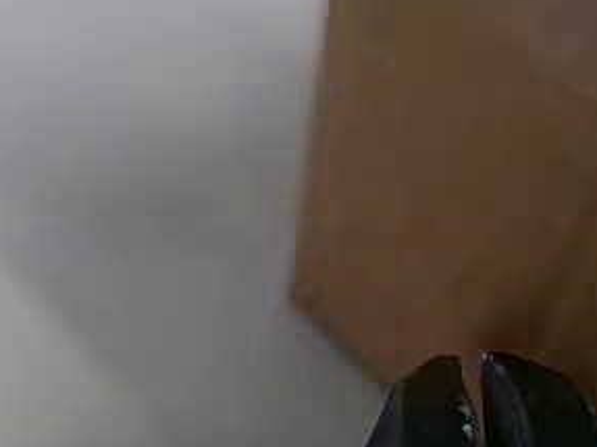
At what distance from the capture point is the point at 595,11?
0.246ft

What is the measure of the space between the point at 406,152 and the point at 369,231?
0.017 m

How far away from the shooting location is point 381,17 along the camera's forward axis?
0.289 ft

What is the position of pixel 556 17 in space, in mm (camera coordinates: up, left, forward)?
(19, -24, 75)

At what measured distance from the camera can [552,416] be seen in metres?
0.068

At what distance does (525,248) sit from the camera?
0.280ft

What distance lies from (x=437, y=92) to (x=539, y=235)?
18 millimetres

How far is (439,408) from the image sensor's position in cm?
7.4

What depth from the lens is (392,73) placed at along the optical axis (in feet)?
0.297

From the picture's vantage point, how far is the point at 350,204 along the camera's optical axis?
110mm

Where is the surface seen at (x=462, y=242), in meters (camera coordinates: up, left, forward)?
(-0.002, -0.019, 0.092)

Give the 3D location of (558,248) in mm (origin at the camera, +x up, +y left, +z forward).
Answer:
(-2, -27, 82)

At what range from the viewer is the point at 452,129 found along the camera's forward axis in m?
0.087

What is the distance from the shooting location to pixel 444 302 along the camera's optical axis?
0.100 m
